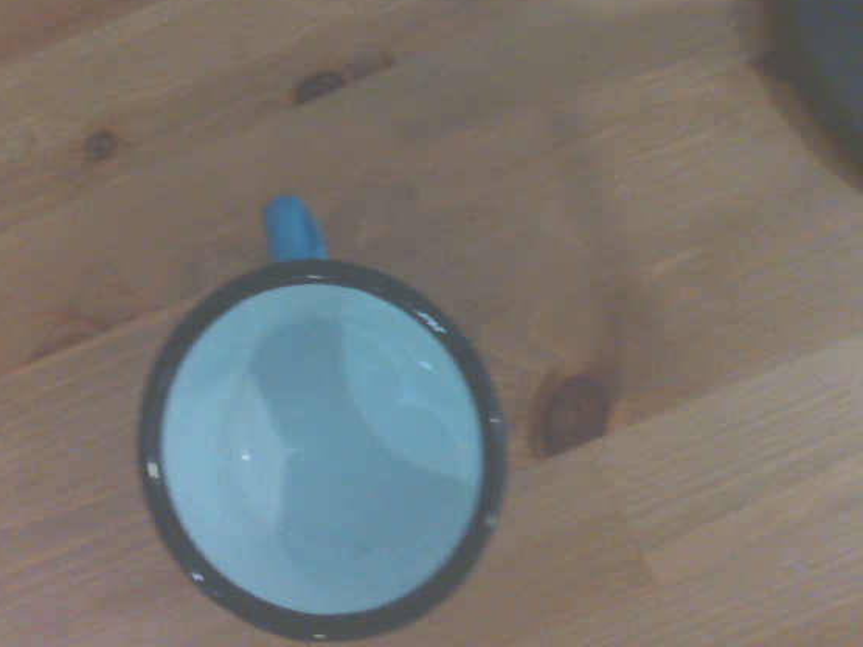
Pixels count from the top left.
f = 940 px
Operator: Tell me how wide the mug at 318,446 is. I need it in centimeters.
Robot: I'd say 9.2 centimeters.
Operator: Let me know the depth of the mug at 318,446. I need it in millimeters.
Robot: 306 millimeters.
